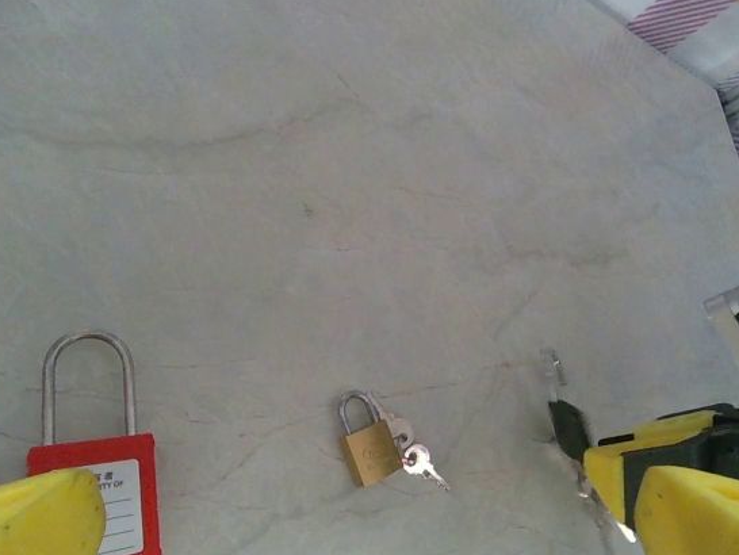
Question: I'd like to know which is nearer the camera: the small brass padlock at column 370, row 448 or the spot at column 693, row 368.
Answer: the small brass padlock at column 370, row 448

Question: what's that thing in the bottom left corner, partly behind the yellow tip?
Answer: it's a red padlock with a white label and a tall metal shackle.

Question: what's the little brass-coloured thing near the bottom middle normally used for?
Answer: locking things shut

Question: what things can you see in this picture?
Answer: two padlocks, some keys, yellow gripper tips, a marbled surface and some striped cloth

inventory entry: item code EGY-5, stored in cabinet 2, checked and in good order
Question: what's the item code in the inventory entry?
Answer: the item code is EGY-5.

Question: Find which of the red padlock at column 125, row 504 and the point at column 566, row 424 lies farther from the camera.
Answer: the point at column 566, row 424

